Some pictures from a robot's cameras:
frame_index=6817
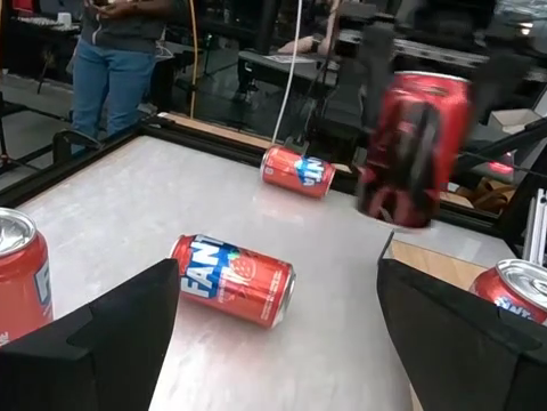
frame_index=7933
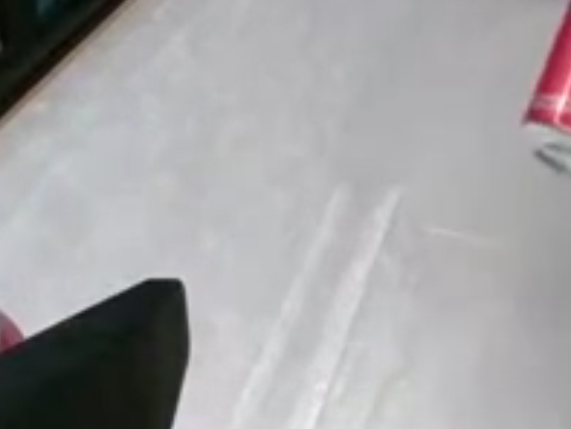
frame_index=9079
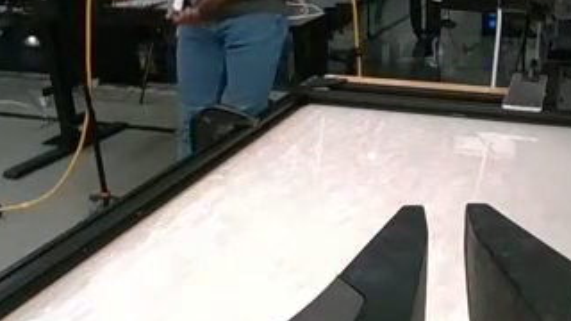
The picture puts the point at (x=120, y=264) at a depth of 0.466 metres.
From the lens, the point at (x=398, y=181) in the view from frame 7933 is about 0.512 metres away.
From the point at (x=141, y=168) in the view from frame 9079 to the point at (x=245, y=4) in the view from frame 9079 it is 1.196 metres.
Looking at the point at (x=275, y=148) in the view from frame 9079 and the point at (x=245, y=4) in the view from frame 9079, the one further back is the point at (x=245, y=4) in the view from frame 9079.
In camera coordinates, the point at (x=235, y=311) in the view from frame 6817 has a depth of 0.351 metres.
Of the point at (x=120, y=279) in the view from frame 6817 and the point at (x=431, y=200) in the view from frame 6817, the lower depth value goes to the point at (x=431, y=200) in the view from frame 6817.
